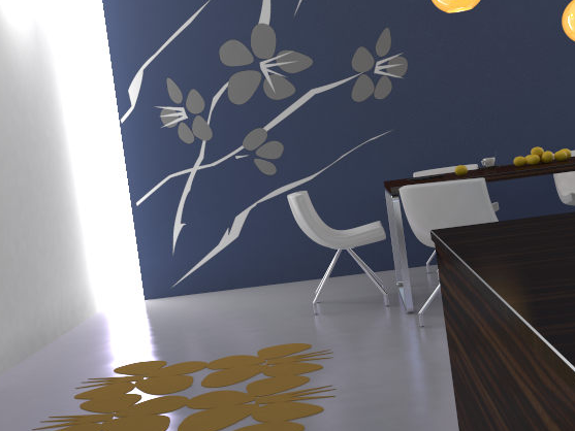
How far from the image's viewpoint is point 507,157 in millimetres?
7579

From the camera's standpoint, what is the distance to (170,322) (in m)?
6.51

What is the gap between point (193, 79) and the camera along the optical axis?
771 cm

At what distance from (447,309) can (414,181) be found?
4.18m

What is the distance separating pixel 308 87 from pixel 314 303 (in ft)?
7.57

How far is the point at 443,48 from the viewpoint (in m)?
7.55

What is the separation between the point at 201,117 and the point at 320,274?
1671 millimetres

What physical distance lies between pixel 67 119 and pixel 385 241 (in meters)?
2.81

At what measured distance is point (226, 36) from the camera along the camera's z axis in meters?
7.66

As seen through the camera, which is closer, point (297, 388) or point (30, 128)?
point (297, 388)

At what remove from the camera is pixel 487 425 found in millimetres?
1357

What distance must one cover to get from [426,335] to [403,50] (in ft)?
10.9

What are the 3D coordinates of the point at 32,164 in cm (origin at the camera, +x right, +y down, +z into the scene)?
(-179, -36, 637)

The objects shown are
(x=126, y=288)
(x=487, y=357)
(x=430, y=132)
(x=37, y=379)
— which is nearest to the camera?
(x=487, y=357)

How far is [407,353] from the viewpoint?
460 cm

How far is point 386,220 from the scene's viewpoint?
302 inches

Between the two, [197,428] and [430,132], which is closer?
[197,428]

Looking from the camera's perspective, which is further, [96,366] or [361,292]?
[361,292]

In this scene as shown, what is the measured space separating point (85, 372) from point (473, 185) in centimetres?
238

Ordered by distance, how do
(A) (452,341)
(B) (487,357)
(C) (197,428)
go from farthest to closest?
(C) (197,428) > (A) (452,341) > (B) (487,357)

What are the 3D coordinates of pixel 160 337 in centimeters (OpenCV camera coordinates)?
(-83, 79, 594)

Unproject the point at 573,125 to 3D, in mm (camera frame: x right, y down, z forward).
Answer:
(2321, -736, 7526)

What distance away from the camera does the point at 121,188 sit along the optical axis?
8112 millimetres
